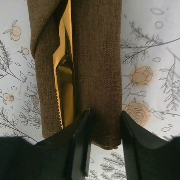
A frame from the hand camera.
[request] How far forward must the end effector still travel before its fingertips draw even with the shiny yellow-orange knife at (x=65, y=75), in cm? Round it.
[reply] approx. 2 centimeters
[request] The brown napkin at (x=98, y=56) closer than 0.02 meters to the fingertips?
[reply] no
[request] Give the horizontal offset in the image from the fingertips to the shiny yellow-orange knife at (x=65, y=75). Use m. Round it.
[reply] left by 0.03 meters
